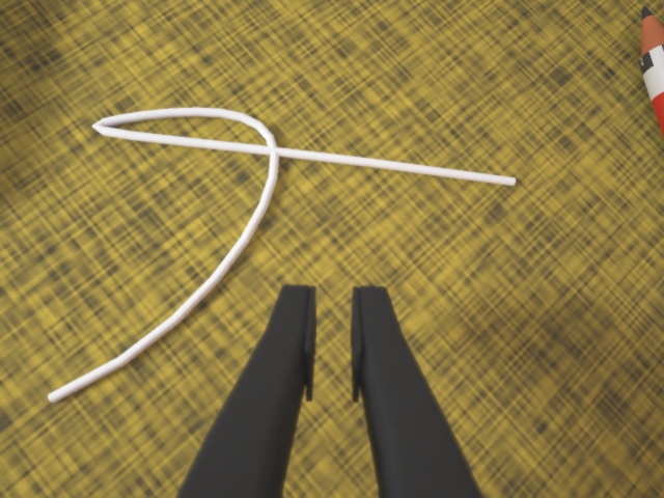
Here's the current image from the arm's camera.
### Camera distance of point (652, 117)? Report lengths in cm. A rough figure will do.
18cm.

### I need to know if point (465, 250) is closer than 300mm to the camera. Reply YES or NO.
YES.

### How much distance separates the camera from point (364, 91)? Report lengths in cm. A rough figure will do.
17cm.

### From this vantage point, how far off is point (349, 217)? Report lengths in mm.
160mm.

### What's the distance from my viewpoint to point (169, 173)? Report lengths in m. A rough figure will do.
0.16m.

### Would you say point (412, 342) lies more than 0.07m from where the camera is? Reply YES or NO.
YES.

